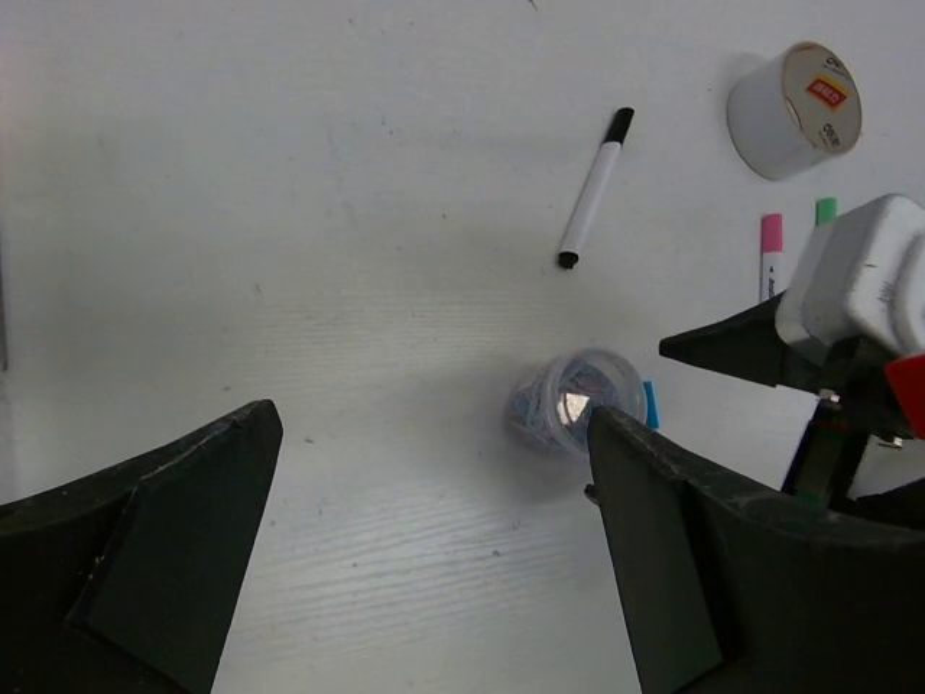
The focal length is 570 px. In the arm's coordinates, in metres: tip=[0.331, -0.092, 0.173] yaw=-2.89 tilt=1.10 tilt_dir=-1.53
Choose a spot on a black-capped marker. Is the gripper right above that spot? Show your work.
Black-capped marker: pixel (596, 188)
Going straight down, the gripper lands at: (326, 432)
Error right in the picture ≈ 0.160 m
Error up in the picture ≈ 0.155 m
Picture right, in the arm's axes = (cos(yaw), sin(yaw)) = (cos(-2.89), sin(-2.89)) = (-0.969, -0.249)
Picture up, in the arm's axes = (-sin(yaw), cos(yaw)) = (0.249, -0.969)
Move = error right · picture right + error up · picture up = 0.160 · (-0.969, -0.249) + 0.155 · (0.249, -0.969) = (-0.116, -0.190) m
Target = tip + move = (0.331, -0.092) + (-0.116, -0.190) = (0.215, -0.282) m
Length of the move = √((-0.116)² + (-0.190)²) = 0.223 m
Lined up (within 0.02 m)? 0.223 ≥ 0.02, so no
